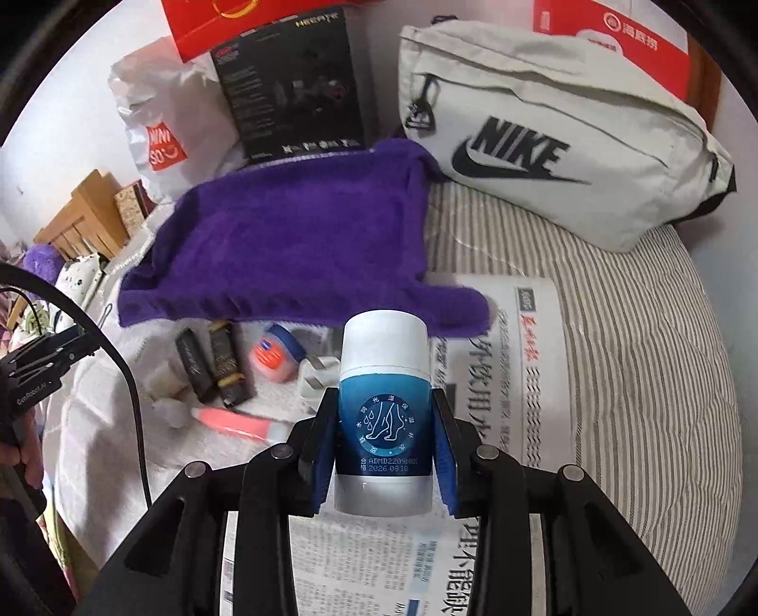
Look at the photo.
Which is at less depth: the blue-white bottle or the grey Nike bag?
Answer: The blue-white bottle
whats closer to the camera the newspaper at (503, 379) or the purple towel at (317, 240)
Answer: The newspaper
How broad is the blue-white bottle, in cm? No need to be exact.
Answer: 3 centimetres
